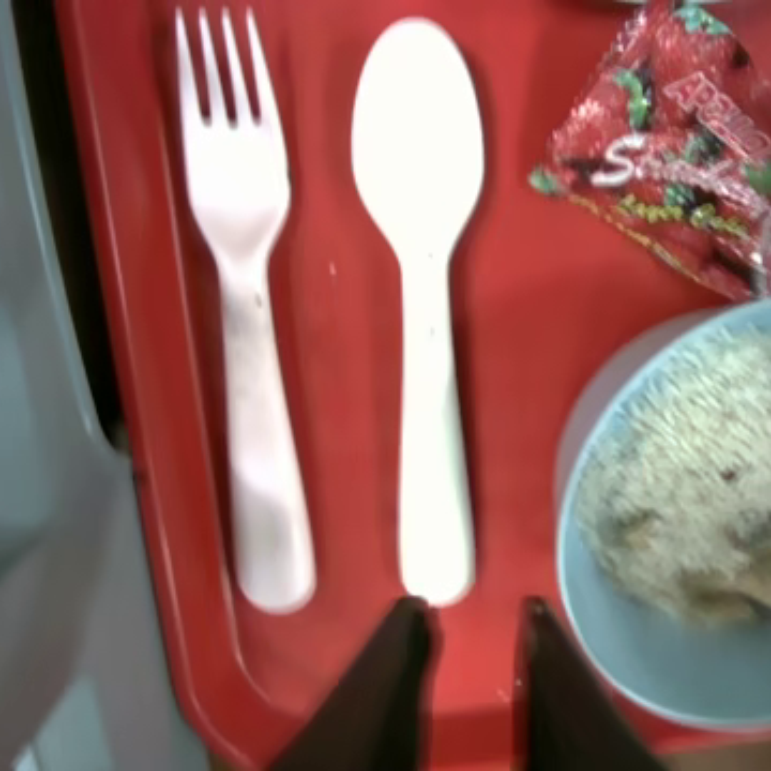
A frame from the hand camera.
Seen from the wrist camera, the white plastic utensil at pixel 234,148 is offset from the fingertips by 6.0 centimetres left.
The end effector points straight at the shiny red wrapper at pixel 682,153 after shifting 5.4 centimetres right and 4.7 centimetres up.
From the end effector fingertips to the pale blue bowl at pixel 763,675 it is 14.3 centimetres.
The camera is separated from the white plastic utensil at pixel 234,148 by 17.3 centimetres.
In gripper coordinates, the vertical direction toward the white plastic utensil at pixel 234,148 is up.
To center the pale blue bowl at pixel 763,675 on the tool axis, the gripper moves 8.4 centimetres right and 9.1 centimetres down.
